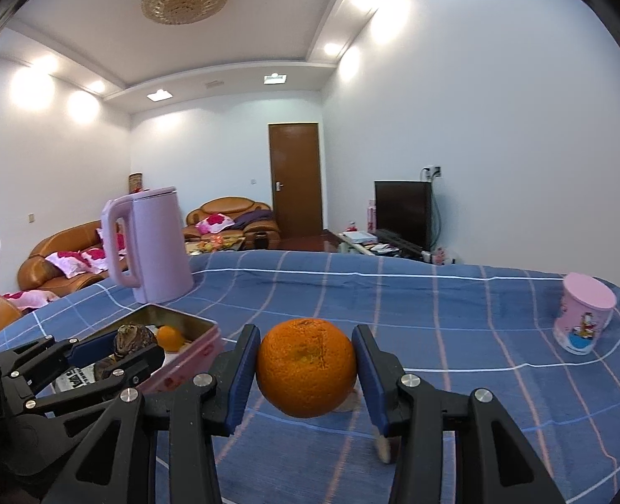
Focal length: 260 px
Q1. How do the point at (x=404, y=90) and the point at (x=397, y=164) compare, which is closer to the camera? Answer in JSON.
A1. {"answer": "point at (x=404, y=90)"}

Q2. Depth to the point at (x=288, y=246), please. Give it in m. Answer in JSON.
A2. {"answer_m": 3.93}

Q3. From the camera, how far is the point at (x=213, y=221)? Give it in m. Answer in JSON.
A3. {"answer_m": 3.39}

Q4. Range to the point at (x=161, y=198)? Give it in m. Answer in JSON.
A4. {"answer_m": 0.40}

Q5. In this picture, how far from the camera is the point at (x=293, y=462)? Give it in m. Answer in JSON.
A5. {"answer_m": 0.14}

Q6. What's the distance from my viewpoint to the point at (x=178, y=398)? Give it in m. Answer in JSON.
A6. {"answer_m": 0.06}

